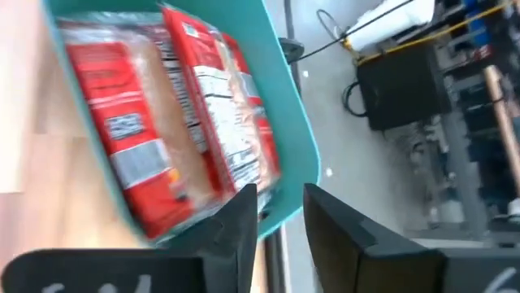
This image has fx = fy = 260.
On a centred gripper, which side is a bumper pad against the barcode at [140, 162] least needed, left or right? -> right
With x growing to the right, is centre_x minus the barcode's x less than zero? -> no
